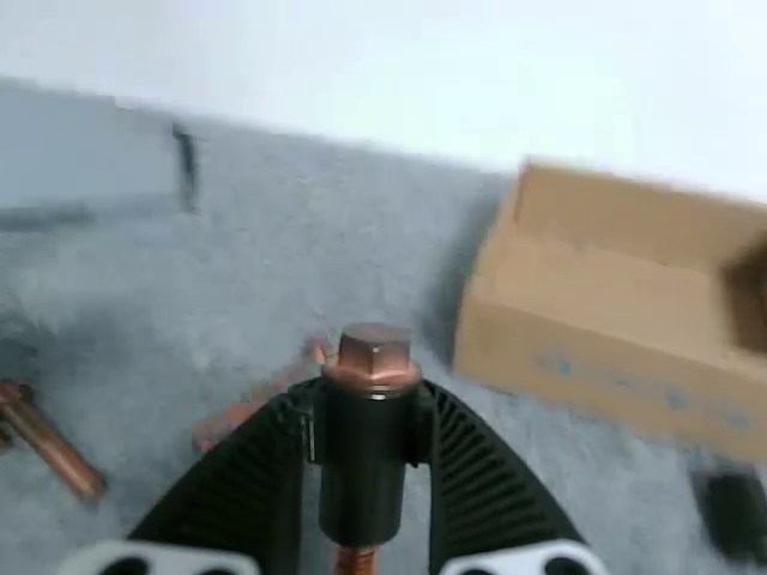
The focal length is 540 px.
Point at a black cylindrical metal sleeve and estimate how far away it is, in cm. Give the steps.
Location: (366, 431)
Edge pixels: (321, 463), (403, 467)
Span in pixels = √((403 - 321)² + (467 - 463)²) = 82 px
Actual span ≈ 1.8 cm
Depth = focal length · actual span / span in pixels = 540 · 1.8 / 82 = 11.9 cm
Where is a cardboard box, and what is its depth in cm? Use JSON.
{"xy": [614, 304], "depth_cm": 30.4}
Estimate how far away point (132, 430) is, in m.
0.227
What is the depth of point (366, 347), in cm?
11.0
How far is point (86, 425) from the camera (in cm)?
22.8
